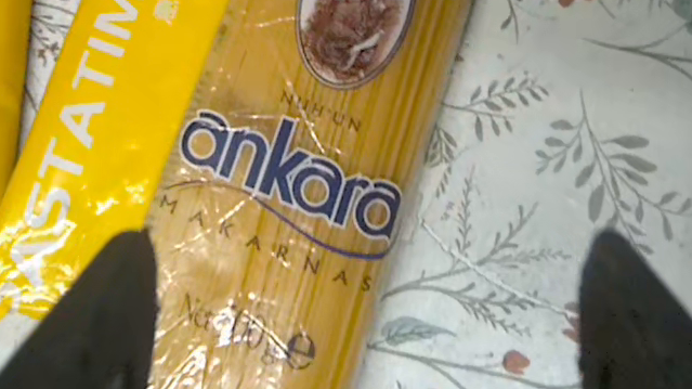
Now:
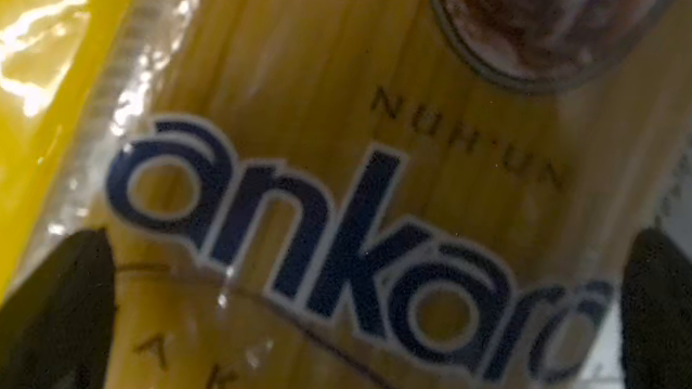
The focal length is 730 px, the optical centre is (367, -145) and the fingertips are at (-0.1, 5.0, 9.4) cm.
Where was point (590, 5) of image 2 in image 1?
[361, 53]
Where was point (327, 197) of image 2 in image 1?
[266, 141]
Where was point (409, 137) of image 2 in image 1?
[296, 111]
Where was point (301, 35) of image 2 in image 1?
[256, 76]
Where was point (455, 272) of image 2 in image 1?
[318, 171]
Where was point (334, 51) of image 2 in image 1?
[268, 81]
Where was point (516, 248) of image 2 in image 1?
[343, 159]
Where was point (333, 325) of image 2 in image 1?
[270, 198]
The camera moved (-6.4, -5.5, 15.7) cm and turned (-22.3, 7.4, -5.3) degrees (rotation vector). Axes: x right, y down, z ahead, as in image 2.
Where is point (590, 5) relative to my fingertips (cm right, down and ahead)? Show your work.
Same point in image 1: (361, 53)
Lens distortion: small
With the camera's turn undone = (361, 53) rotated by (22.3, -7.4, 5.3) degrees = (262, -241)
Shift in x = 262 - 590 = -328 px
Pixels from centre = 262 - 367 = -105 px
Depth = (focal length × move right - pixels from centre × move ahead) / shift = (730 × (-6.4) - (-105) × 15.7) / (-328) = (-4672 - (-1648.5)) / (-328) = -3023.5 / (-328) = 9.2 cm
Right of the camera = (x - centre x) × depth / focal length = (590 - 367) × 9.2 / 730 = 2.8 cm
Down from the camera = (y - centre y) × depth / focal length = (5 - (-145)) × 9.2 / 730 = 1.9 cm
Offset = (right, down, depth) - fingertips = (2.8, 1.9, 9.2) - (-0.1, 5.0, 9.4) = (2.9, -3.1, -0.2) cm
Between the fingers? no
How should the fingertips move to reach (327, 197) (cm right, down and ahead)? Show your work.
Same point in image 1: (266, 141)
Lens distortion: small
With the camera's turn undone = (266, 141) rotated by (22.3, -7.4, 5.3) degrees = (165, -167)
Shift in y = -167 - 197 = -364 px
Pixels from centre = -167 - (-145) = -22 px
Depth = (focal length × move down - pixels from centre × move ahead) / shift = (730 × (-5.5) - (-22) × 15.7) / (-364) = (-4015 - (-345.4)) / (-364) = -3669.6 / (-364) = 10.1 cm
Right of the camera ≈ -0.5 cm
Down from the camera ≈ 4.4 cm
Offset = (right, down, depth) - fingertips = (-0.5, 4.4, 10.1) - (-0.1, 5.0, 9.4) = (-0.4, -0.6, 0.7) cm
Between the fingers? maybe
